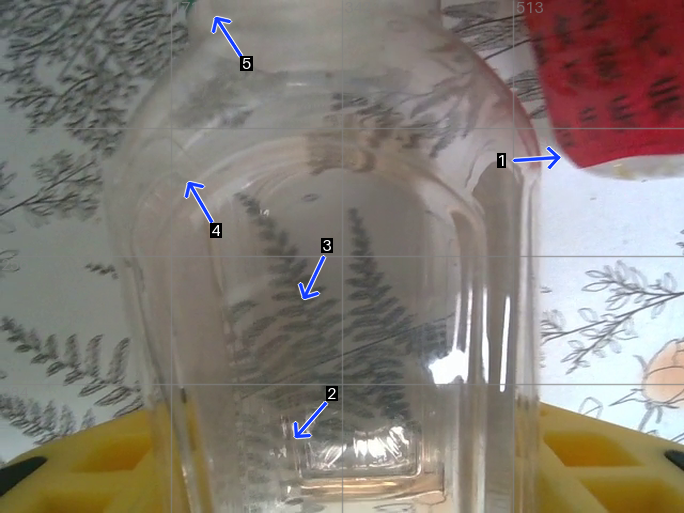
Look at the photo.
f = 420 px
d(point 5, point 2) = 107 mm
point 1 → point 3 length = 72 mm
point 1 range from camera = 101 mm
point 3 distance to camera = 106 mm
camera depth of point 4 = 103 mm
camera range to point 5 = 98 mm
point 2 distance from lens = 112 mm
